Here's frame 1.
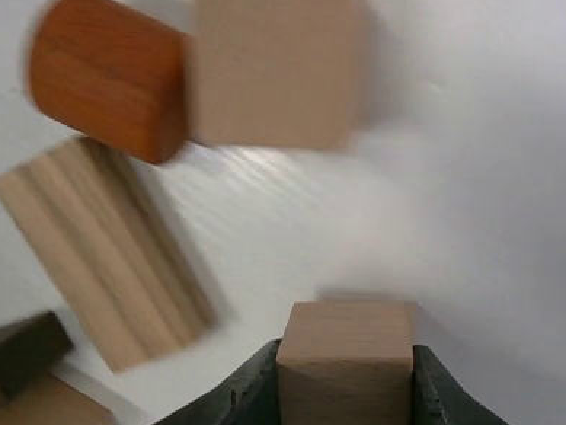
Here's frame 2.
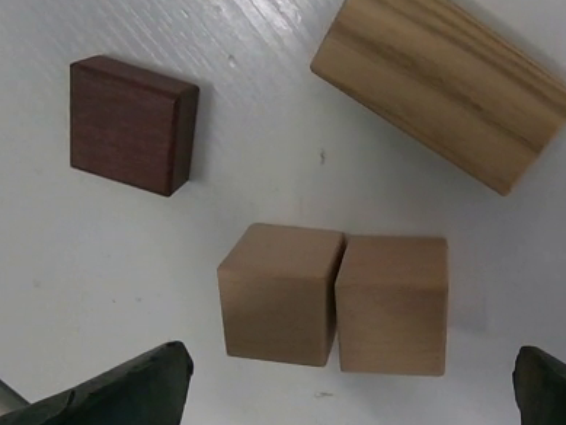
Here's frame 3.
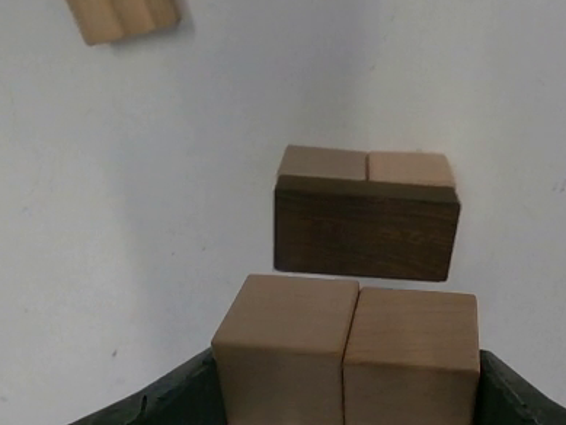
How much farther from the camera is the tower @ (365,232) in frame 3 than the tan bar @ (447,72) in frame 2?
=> 53 mm.
